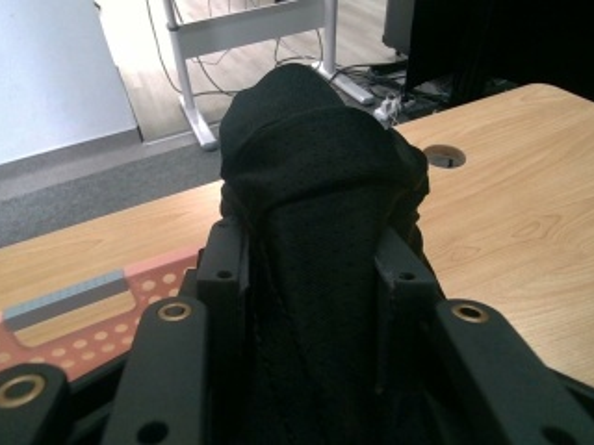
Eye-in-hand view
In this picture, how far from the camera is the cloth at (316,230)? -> I'd estimate 89 millimetres.
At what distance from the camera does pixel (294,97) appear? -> Maybe 113 millimetres.
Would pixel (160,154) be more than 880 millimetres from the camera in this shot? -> yes
